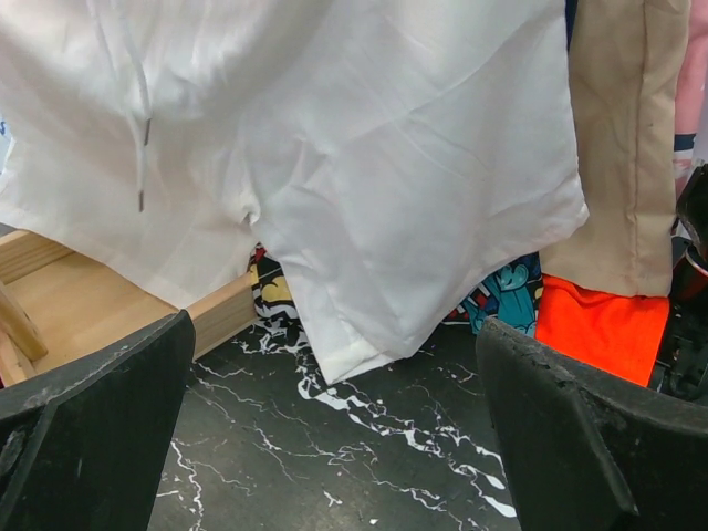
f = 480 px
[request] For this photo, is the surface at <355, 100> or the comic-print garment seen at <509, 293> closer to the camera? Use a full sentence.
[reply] Of the surface at <355, 100> and the comic-print garment seen at <509, 293>, nearest the camera position is the surface at <355, 100>.
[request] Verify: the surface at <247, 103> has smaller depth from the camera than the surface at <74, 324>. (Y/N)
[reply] Y
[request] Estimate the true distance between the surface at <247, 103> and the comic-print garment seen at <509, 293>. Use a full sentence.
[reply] The distance of the surface at <247, 103> from the comic-print garment seen at <509, 293> is about 30.4 centimeters.
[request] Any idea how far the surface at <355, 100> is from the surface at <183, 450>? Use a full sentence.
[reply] The distance from the surface at <355, 100> to the surface at <183, 450> is 30.6 centimeters.
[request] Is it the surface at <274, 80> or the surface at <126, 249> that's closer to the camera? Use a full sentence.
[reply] Of the surface at <274, 80> and the surface at <126, 249>, the shallower in depth is the surface at <274, 80>.
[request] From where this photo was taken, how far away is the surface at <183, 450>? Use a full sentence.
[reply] The surface at <183, 450> lies at roughly 38.2 centimeters from the camera.
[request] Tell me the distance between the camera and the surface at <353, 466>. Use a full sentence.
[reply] From where the picture was taken, the surface at <353, 466> is about 37.7 centimeters away.
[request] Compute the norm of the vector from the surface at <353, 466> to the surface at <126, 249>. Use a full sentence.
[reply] From the surface at <353, 466> to the surface at <126, 249> it is 31.6 centimeters.
